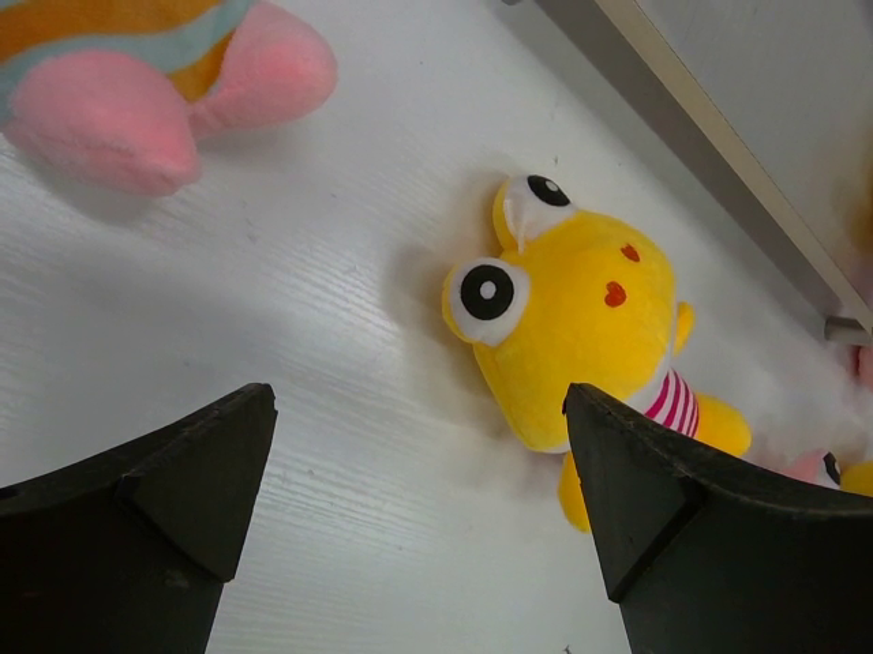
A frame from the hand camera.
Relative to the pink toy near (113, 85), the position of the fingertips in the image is lower.
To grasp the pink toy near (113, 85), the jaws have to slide left.
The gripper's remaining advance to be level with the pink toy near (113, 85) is 39 mm.
